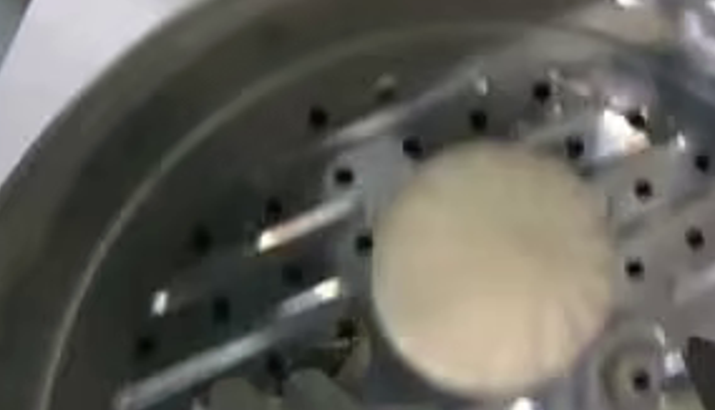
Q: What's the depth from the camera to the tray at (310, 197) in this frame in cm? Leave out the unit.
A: 27.9
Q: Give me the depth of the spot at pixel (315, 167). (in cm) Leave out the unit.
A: 28.0
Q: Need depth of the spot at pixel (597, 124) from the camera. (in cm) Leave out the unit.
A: 27.8
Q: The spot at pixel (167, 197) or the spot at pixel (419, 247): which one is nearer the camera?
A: spot at pixel (419, 247)
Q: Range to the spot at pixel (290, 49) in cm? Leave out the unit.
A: 26.3
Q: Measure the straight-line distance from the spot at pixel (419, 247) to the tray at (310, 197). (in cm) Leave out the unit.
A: 5.3
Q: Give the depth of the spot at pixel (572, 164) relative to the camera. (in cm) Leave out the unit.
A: 27.7
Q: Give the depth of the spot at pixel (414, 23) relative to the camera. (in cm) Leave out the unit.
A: 27.3
